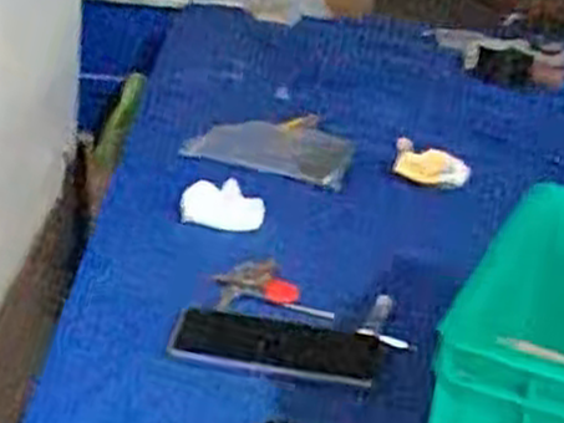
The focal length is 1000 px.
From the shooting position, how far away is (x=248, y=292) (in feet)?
2.866

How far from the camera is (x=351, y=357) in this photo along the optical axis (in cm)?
80.5

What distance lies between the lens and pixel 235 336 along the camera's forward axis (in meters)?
0.823

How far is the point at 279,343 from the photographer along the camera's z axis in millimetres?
806

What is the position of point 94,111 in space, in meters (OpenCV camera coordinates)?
(-0.376, -0.200, 1.966)

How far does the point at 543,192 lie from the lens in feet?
2.603

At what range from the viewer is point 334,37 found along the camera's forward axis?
75.82 inches

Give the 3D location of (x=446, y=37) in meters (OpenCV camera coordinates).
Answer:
(0.291, -0.310, 1.794)

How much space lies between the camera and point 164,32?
1898mm

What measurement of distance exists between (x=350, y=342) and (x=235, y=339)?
0.308 ft

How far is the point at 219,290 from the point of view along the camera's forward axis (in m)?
0.883

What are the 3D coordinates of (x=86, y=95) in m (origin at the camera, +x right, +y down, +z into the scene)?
(-0.403, -0.240, 2.028)

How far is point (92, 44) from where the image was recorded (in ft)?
6.609
